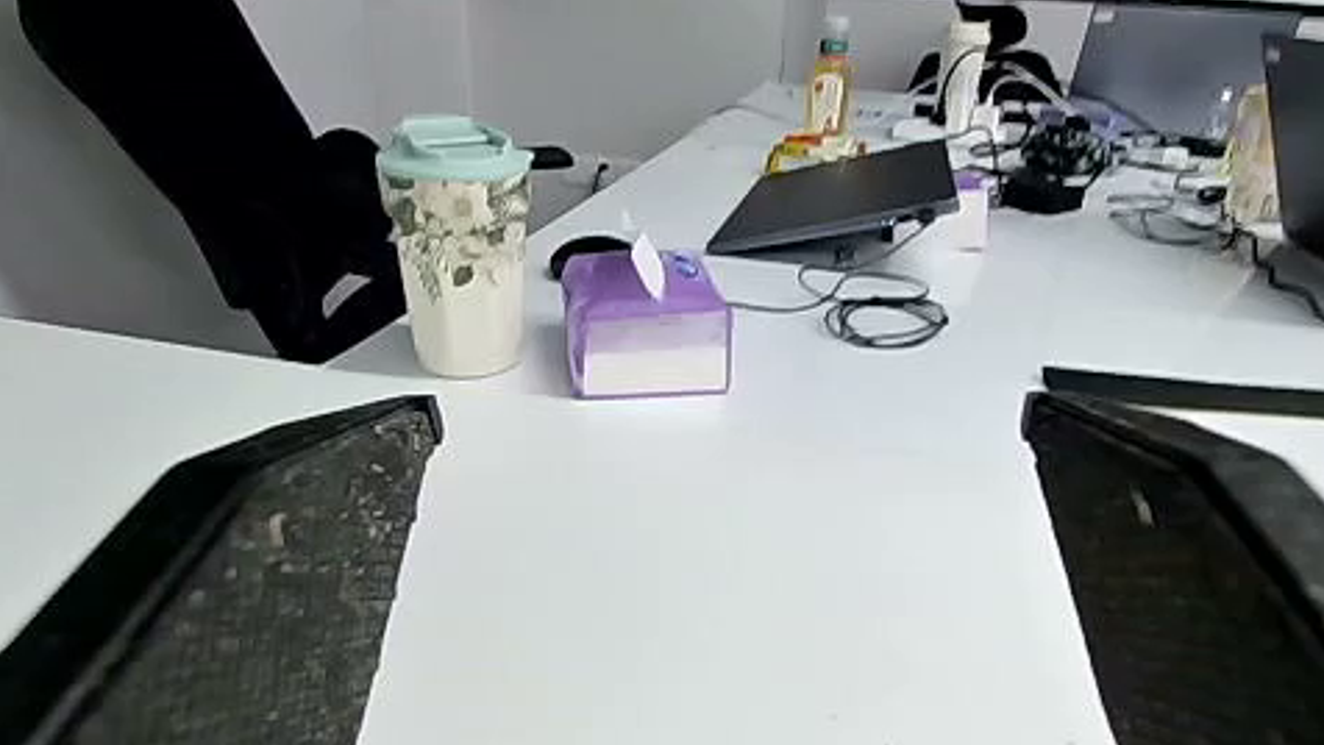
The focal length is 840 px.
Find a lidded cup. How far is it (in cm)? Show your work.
Pixel: (457, 246)
Endpoints: (454, 118), (454, 376)
Span in pixels = 376 − 118 = 258 px
Actual span ≈ 15.9 cm
Distance = focal length × actual span / span in pixels = 840 × 15.9 / 258 = 51.8 cm
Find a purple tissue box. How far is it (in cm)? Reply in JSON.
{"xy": [646, 326], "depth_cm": 51.4}
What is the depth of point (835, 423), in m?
0.52
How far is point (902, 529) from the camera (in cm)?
41.9
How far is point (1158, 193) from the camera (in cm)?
112.4
